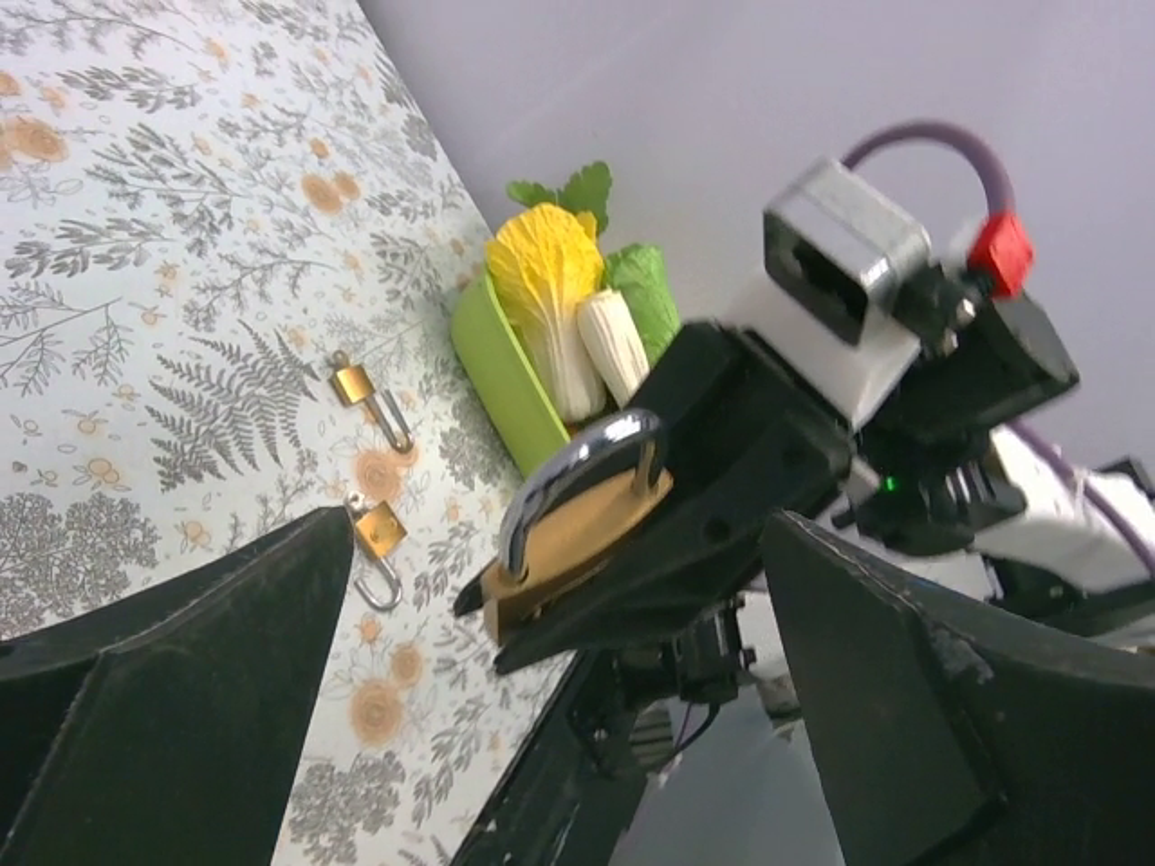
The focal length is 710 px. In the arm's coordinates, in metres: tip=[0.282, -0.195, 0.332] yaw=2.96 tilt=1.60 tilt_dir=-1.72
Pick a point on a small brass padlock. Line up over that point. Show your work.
Small brass padlock: pixel (379, 531)
Spot straight below the gripper: (1, 794)
Gap right in the picture ≈ 0.145 m
Gap up in the picture ≈ 0.207 m
Picture right, in the arm's axes = (cos(yaw), sin(yaw)) = (cos(2.96), sin(2.96)) = (-0.984, 0.181)
Picture up, in the arm's axes = (-sin(yaw), cos(yaw)) = (-0.181, -0.984)
Move = gap right × picture right + gap up × picture up = 0.145 × (-0.984, 0.181) + 0.207 × (-0.181, -0.984) = (-0.180, -0.177) m
Target = tip + move = (0.282, -0.195) + (-0.180, -0.177) = (0.102, -0.372) m
Length of the move = √((-0.180)² + (-0.177)²) = 0.252 m
Lined up before moving (within 0.02 m)? 0.252 ≥ 0.02, so no
